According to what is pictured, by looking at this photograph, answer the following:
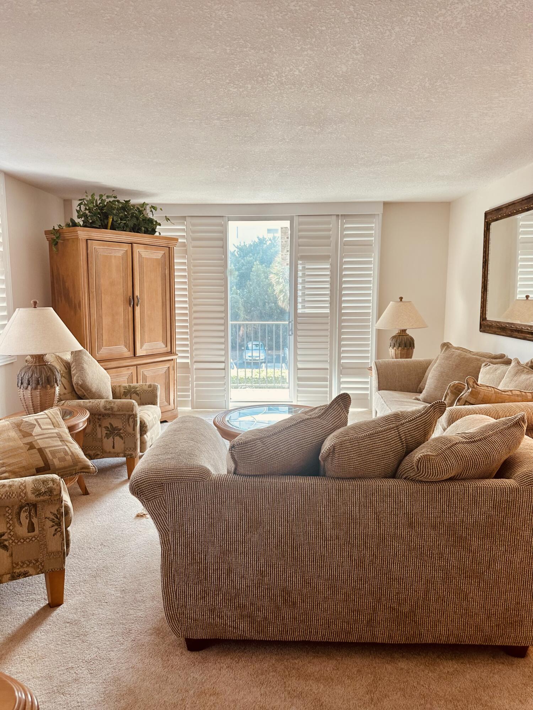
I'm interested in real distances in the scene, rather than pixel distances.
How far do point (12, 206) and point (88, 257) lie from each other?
0.74 meters

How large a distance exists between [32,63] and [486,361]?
3369 millimetres

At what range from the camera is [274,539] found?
5.61 feet

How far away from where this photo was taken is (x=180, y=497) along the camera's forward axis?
169 centimetres

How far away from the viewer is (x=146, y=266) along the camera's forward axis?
16.0ft

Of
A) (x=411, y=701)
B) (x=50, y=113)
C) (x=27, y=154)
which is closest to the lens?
(x=411, y=701)

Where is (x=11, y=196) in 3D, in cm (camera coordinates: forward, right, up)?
(422, -218, 136)

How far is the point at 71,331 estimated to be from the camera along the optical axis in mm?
4516

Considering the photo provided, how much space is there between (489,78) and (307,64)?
84 centimetres

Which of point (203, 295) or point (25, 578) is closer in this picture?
point (25, 578)

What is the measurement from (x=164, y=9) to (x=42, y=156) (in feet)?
7.38

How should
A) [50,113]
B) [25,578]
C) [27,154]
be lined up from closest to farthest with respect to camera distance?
[25,578]
[50,113]
[27,154]

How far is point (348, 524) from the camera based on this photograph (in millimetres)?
1696

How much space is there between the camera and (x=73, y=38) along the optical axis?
6.14ft

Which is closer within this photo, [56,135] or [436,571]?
[436,571]

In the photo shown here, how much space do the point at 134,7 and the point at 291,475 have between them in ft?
5.59

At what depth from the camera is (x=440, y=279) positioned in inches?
218

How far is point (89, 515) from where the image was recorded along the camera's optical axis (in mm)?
2992

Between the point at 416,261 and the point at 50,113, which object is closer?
the point at 50,113

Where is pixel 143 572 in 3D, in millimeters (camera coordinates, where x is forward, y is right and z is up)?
(2357, -587, -1040)

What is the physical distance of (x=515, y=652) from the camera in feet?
5.82

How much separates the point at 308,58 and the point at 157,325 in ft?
11.2

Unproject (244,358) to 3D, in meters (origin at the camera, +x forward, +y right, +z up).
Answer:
(6.08, -0.27, -0.04)
